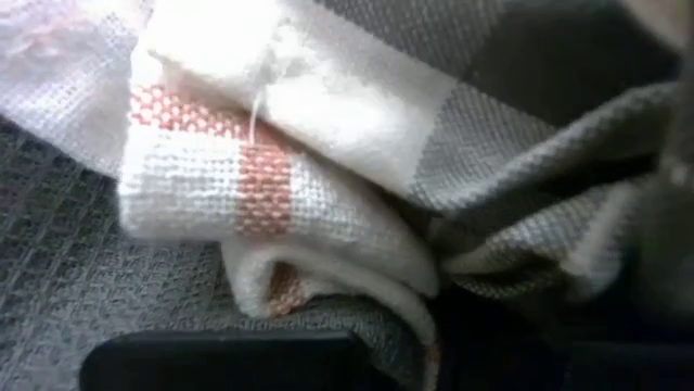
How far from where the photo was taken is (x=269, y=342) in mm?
35

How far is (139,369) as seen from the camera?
0.04 meters

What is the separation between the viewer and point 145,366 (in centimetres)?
3.7

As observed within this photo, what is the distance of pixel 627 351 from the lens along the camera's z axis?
34mm

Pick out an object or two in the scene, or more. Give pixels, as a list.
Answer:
- fabric (324,167)
